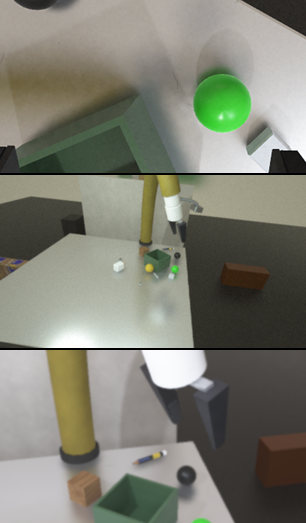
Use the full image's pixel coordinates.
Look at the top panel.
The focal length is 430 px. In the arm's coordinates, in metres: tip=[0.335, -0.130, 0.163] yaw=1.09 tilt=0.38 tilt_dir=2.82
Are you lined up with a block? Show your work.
Block: at (265, 147)
Spot straight below the gripper: (178, 79)
Gap right in the picture ≈ 0.062 m
Gap up in the picture ≈ -0.043 m
Picture right, in the arm's axes = (cos(yaw), sin(yaw)) = (cos(1.09), sin(1.09)) = (0.462, 0.887)
Picture up, in the arm's axes = (-sin(yaw), cos(yaw)) = (-0.887, 0.462)
Move = gap right × picture right + gap up × picture up = 0.062 × (0.462, 0.887) + (-0.043) × (-0.887, 0.462) = (0.067, 0.035) m
Target = tip + move = (0.335, -0.130) + (0.067, 0.035) = (0.402, -0.095) m
Distance to move = √(0.067² + 0.035²) = 0.076 m
Lined up (within 0.02 m)? 0.076 ≥ 0.02, so no
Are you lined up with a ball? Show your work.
Ball: at (222, 103)
Spot straight below the gripper: (178, 79)
Gap right in the picture ≈ 0.031 m
Gap up in the picture ≈ -0.008 m
Picture right, in the arm's axes = (cos(yaw), sin(yaw)) = (cos(1.09), sin(1.09)) = (0.462, 0.887)
Picture up, in the arm's axes = (-sin(yaw), cos(yaw)) = (-0.887, 0.462)
Move = gap right × picture right + gap up × picture up = 0.031 × (0.462, 0.887) + (-0.008) × (-0.887, 0.462) = (0.021, 0.024) m
Target = tip + move = (0.335, -0.130) + (0.021, 0.024) = (0.356, -0.106) m
Distance to move = √(0.021² + 0.024²) = 0.032 m
Lined up (within 0.02 m)? 0.032 ≥ 0.02, so no
